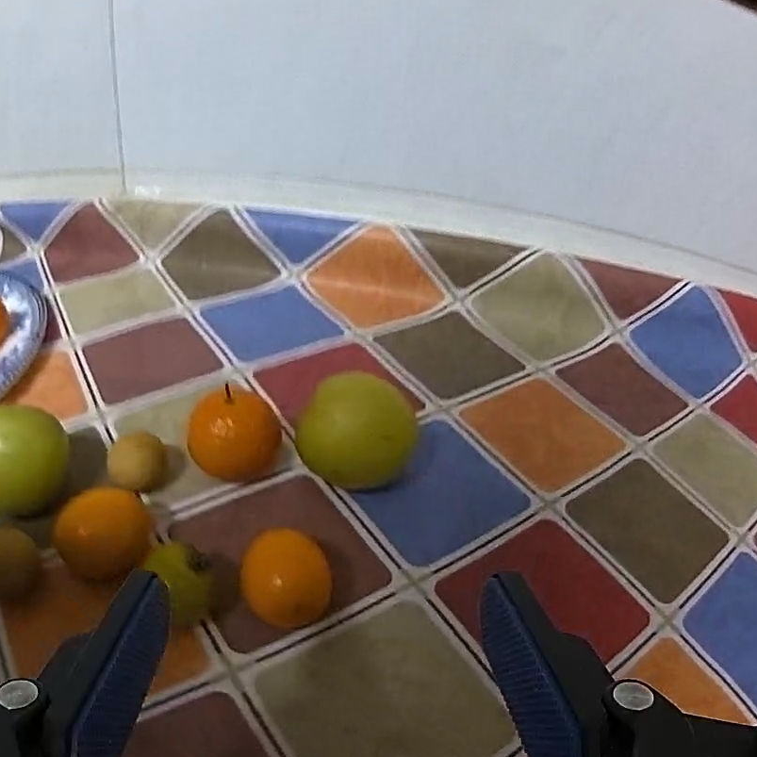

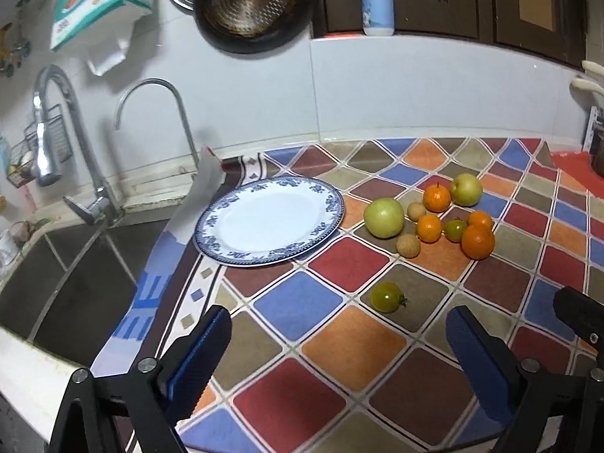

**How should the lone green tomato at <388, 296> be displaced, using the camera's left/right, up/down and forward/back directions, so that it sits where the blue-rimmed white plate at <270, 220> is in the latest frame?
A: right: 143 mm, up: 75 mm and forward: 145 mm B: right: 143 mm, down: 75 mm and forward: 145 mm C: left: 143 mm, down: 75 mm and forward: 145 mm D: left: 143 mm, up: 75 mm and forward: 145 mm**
D

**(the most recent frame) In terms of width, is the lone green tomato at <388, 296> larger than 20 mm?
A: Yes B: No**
A

